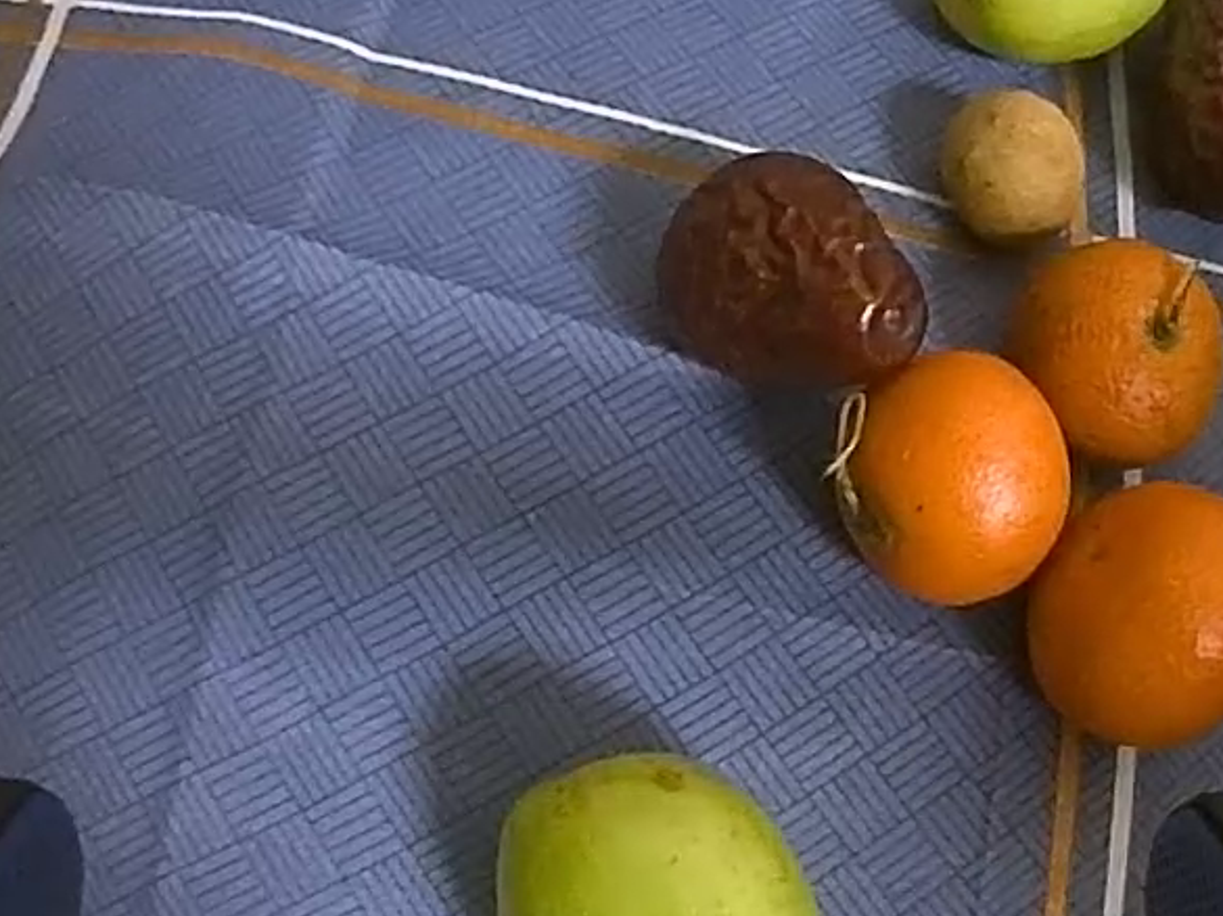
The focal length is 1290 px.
- Ignore everything else; how wide is the dark wrinkly brown fruit located at (785,277)?
(A) 1.8 cm
(B) 3.3 cm
(C) 1.0 cm
- (B)
- How much is the distance from the green fruit located at (657,910) to the dark wrinkly brown fruit located at (785,277)?
(A) 4.6 cm
(B) 8.5 cm
- (B)
- Which of the green fruit located at (657,910) and the dark wrinkly brown fruit located at (785,277) is the camera farther from?
(A) the dark wrinkly brown fruit
(B) the green fruit
- (A)
